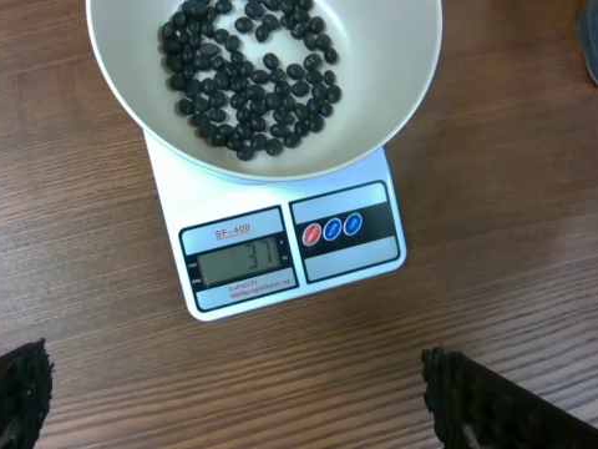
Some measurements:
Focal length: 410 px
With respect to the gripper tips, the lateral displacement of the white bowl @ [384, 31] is 3.0 inches right.
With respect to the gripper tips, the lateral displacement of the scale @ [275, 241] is 0.7 inches right.
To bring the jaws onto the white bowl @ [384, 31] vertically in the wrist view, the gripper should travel 2.8 inches up.
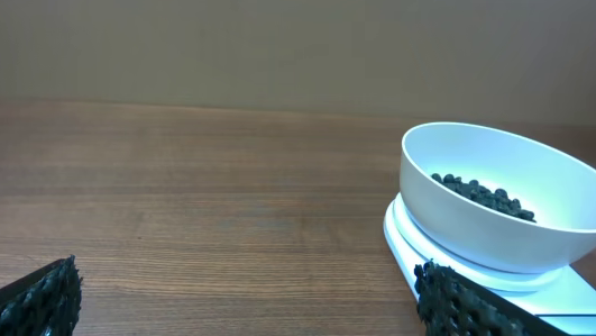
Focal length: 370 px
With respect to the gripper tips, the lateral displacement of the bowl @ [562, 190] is 11.0 inches right.
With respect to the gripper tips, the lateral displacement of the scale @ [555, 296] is 9.4 inches right.
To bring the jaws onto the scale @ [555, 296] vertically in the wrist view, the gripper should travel 6.3 inches down.
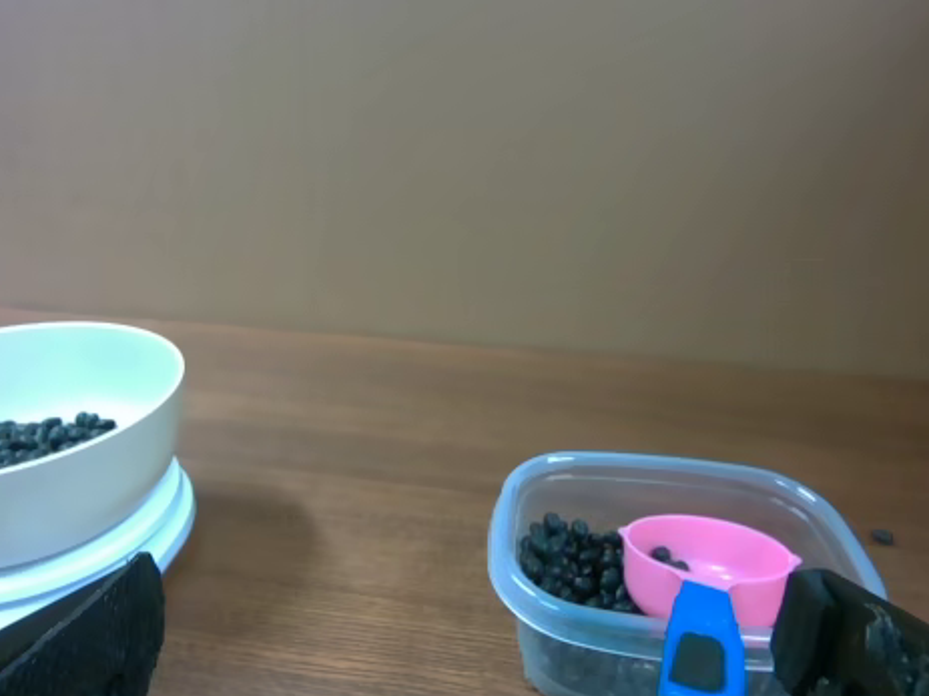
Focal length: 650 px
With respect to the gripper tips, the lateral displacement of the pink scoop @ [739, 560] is 4.9 inches right.
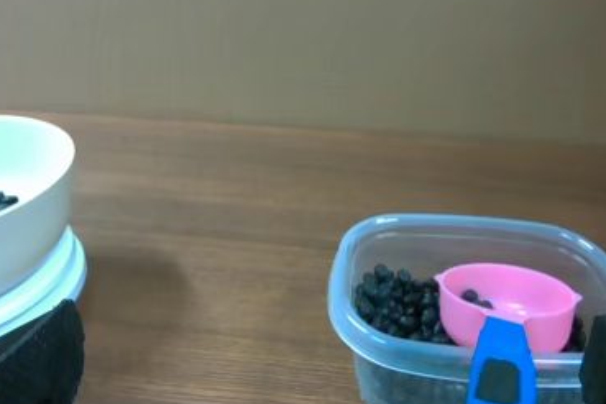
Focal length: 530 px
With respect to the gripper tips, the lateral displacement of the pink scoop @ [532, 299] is 4.5 inches right.
